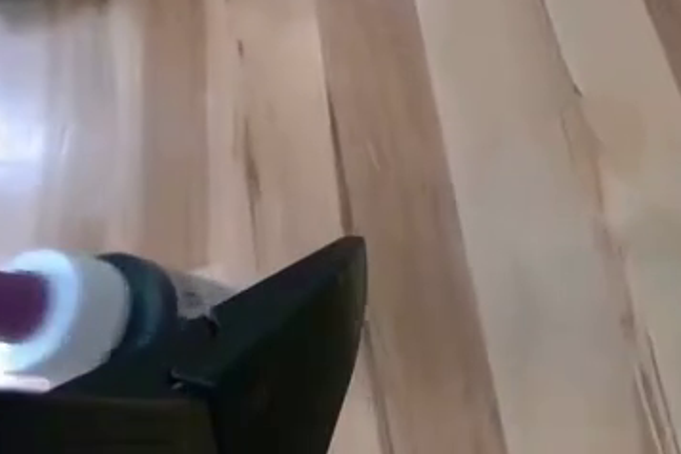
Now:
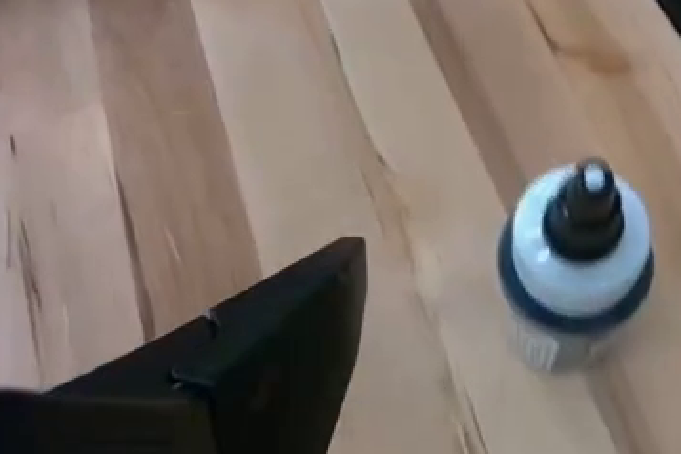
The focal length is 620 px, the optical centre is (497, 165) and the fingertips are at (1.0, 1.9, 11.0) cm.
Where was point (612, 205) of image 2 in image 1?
out of view
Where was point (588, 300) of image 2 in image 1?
out of view
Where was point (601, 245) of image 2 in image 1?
out of view
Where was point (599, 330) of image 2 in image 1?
out of view
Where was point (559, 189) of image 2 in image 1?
out of view
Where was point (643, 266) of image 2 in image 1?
out of view
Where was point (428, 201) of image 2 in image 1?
[622, 135]
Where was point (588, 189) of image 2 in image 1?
out of view
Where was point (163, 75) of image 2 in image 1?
out of view
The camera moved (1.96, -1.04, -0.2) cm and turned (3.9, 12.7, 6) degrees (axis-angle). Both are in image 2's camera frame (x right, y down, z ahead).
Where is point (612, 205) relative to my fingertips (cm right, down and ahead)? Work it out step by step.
Match in image 1: out of view, so can't triangulate
Depth ≈ 10.6 cm
Right of the camera = (x - centre x) · depth / focal length = (612 - 497) · 10.6 / 620 = 2.0 cm
Down from the camera = (y - centre y) · depth / focal length = (205 - 165) · 10.6 / 620 = 0.7 cm
From the fingertips = (right, down, depth) - fingertips = (2.0, 0.7, 10.6) - (1.0, 1.9, 11.0) = (1.0, -1.2, -0.4) cm
Would closing now pinch that exact spot? maybe
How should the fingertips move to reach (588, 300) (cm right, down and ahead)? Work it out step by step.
Match in image 1: out of view, so can't triangulate
Depth ≈ 12.1 cm
Right of the camera = (x - centre x) · depth / focal length = (588 - 497) · 12.1 / 620 = 1.8 cm
Down from the camera = (y - centre y) · depth / focal length = (300 - 165) · 12.1 / 620 = 2.6 cm
From the fingertips = (right, down, depth) - fingertips = (1.8, 2.6, 12.1) - (1.0, 1.9, 11.0) = (0.8, 0.7, 1.1) cm
Would closing now pinch that exact spot? maybe
